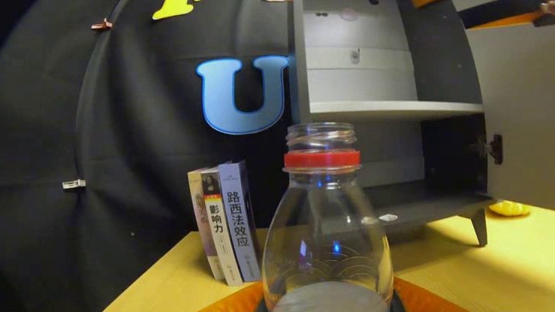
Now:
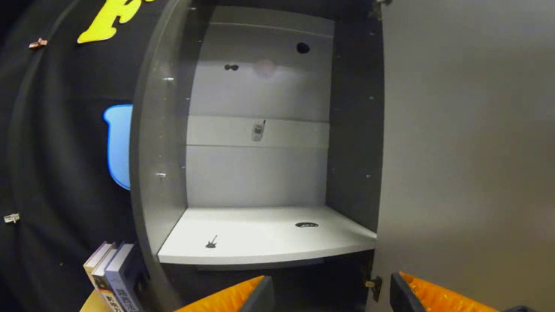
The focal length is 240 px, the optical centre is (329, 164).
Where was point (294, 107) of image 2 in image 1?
[378, 40]
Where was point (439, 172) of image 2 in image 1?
[508, 35]
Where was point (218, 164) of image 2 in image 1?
[325, 84]
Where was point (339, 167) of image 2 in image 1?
[429, 78]
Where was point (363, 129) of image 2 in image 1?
[445, 38]
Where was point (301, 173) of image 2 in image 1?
[397, 90]
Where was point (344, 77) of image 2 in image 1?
[415, 14]
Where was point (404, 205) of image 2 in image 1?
[495, 67]
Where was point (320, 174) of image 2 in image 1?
[412, 92]
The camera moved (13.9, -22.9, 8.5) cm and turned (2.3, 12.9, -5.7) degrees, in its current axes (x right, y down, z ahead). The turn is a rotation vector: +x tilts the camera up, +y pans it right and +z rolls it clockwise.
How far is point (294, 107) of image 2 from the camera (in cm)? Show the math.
Match in image 1: (378, 40)
Lens distortion: too large to triangulate
Depth by eye ≈ 59.7 cm
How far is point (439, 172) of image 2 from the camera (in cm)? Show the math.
Match in image 1: (508, 35)
Lens distortion: too large to triangulate
Depth by eye ≈ 26.6 cm
